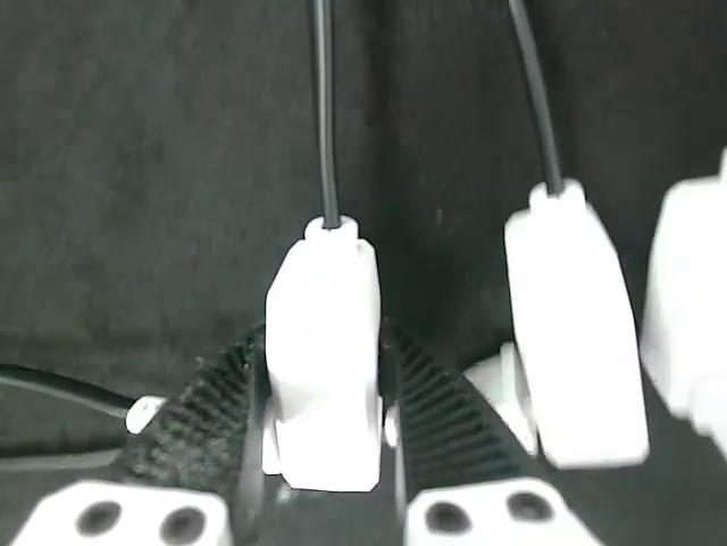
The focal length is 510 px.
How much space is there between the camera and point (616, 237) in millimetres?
120

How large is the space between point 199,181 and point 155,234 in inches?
0.72

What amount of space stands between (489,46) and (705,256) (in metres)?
0.064

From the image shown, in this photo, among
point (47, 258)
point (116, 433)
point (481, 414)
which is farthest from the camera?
point (116, 433)

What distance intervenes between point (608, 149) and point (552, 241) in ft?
0.076

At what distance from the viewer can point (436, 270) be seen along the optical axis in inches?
4.93

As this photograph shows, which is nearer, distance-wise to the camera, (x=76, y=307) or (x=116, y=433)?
(x=76, y=307)

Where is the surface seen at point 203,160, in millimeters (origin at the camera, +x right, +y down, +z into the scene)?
(-33, -22, 110)

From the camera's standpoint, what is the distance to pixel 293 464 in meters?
0.117

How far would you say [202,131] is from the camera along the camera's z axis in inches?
4.22

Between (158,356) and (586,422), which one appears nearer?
(586,422)

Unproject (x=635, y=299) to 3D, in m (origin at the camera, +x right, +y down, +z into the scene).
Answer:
(0.069, 0.008, 0.128)

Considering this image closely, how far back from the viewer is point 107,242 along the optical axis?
0.122 m

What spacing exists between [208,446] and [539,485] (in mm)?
54

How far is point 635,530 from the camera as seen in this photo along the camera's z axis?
164 mm

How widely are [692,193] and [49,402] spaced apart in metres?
0.175

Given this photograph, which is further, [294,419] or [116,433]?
[116,433]

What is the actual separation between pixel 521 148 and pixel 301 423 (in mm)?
75

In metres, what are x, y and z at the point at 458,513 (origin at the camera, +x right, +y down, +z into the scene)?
(0.015, 0.036, 0.076)

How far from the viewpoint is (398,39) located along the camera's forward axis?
0.325 feet

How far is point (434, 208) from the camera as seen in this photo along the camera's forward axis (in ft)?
0.382

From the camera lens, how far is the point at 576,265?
0.104 m

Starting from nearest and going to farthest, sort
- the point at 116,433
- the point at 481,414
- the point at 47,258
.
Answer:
the point at 481,414 < the point at 47,258 < the point at 116,433
